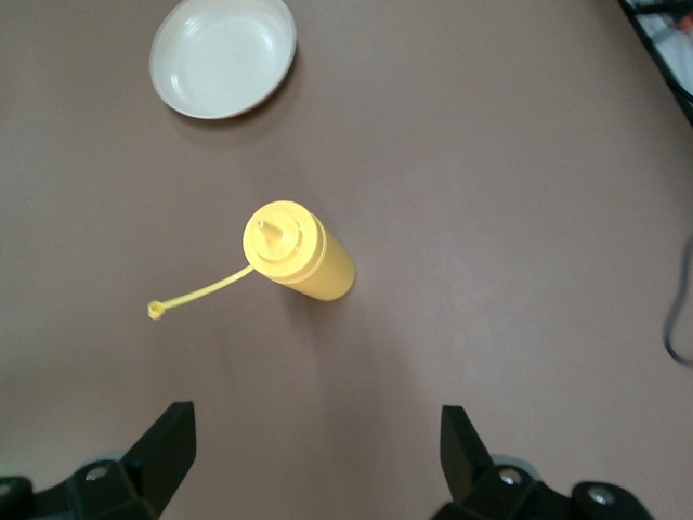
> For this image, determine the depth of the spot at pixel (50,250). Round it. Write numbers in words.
Fifty-five centimetres.
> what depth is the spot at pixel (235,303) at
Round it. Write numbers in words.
Forty-nine centimetres.
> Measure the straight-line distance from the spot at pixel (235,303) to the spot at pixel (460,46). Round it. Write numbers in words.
Forty-one centimetres.
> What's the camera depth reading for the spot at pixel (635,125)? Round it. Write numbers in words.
Forty-five centimetres.
